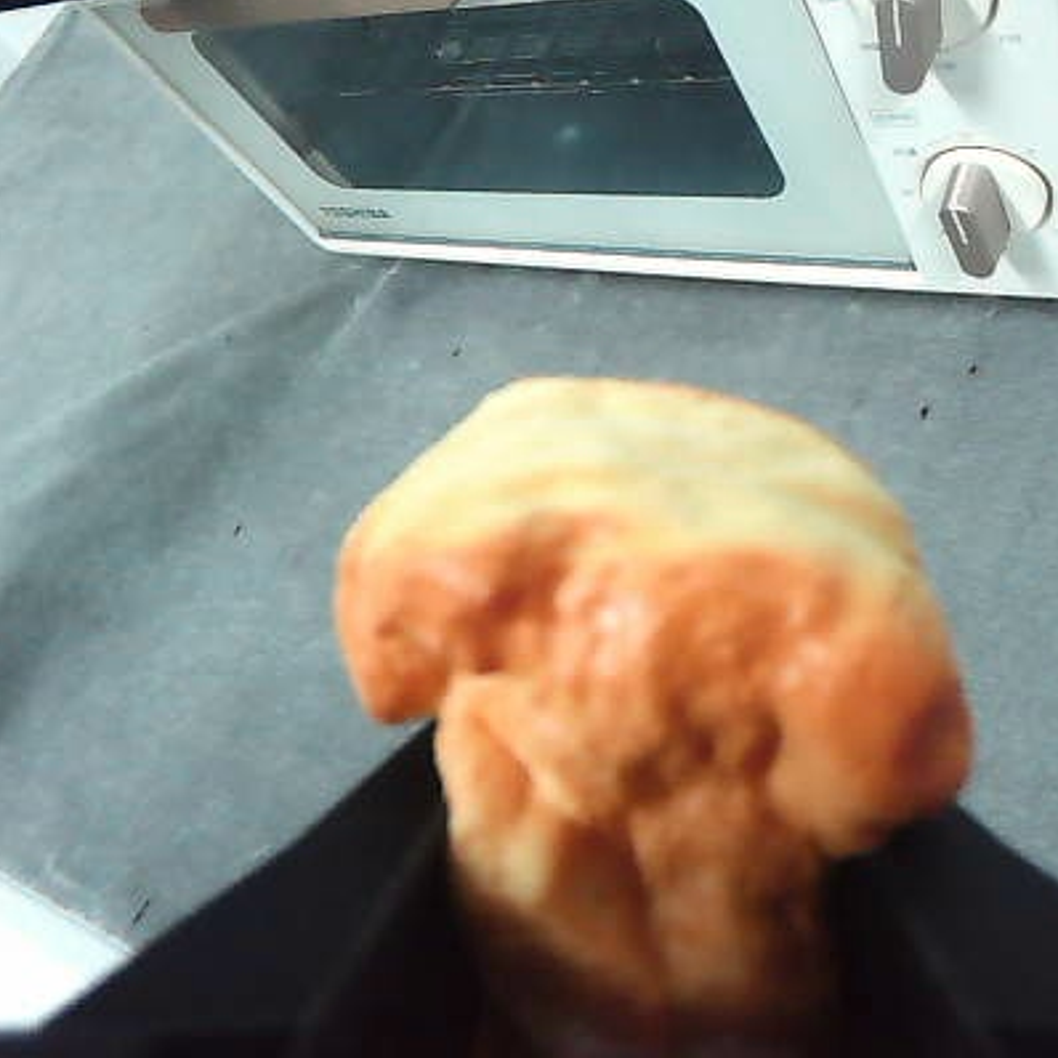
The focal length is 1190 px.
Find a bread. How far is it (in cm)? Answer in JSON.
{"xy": [655, 676], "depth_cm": 7.7}
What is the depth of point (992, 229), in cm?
33.8
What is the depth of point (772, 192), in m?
0.392
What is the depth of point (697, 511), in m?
0.085
